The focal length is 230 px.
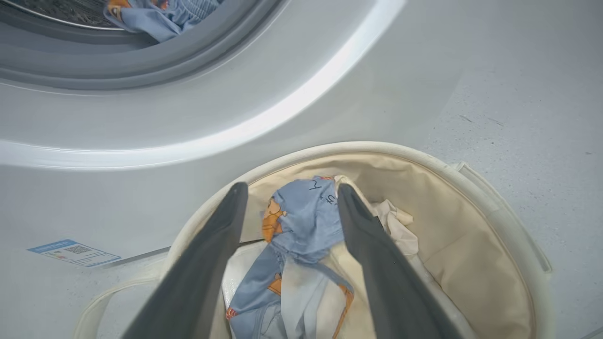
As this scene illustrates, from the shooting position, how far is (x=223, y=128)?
0.824ft

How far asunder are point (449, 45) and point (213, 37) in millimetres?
214

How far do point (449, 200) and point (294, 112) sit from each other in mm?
180

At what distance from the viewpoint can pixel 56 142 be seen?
210 mm

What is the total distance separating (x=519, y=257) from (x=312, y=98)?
22.1cm

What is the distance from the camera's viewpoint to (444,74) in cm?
24.6

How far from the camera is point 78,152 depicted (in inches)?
8.74

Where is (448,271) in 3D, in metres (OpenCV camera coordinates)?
(0.156, 0.115, 0.245)

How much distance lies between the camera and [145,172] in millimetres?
245

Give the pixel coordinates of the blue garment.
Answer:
[302, 221]

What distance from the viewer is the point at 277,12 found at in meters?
0.174

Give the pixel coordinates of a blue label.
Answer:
(73,253)

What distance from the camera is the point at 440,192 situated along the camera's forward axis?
23.8 centimetres

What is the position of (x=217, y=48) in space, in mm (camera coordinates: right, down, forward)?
(-70, -95, 188)

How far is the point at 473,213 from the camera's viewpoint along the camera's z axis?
21.3 centimetres

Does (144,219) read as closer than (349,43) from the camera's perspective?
No

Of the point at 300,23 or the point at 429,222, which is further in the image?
the point at 429,222
